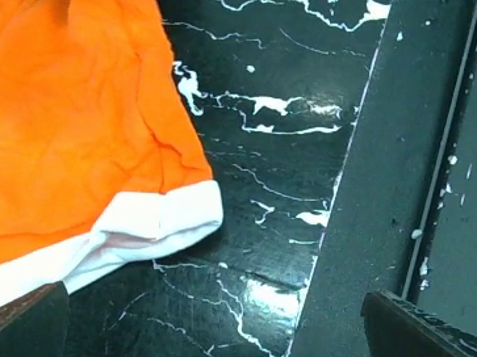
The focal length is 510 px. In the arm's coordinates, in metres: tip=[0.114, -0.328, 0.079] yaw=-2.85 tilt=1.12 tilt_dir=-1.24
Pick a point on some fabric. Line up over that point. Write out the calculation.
Fabric: pixel (4, 148)
Going straight down, the gripper lands at: (230, 324)
Error right in the image ~ -0.093 m
Error up in the image ~ 0.070 m
Image right, in the arm's axes = (cos(yaw), sin(yaw)) = (cos(-2.85), sin(-2.85)) = (-0.958, -0.287)
Image up, in the arm's axes = (-sin(yaw), cos(yaw)) = (0.287, -0.958)
Move = error right * image right + error up * image up = -0.093 * (-0.958, -0.287) + 0.070 * (0.287, -0.958) = (0.109, -0.040) m
Target = tip + move = (0.114, -0.328) + (0.109, -0.040) = (0.223, -0.368) m
Length of the move = sqrt(0.109**2 + (-0.040)**2) = 0.116 m
Lined up before the move (within 0.02 m)? 0.116 >= 0.02, so no
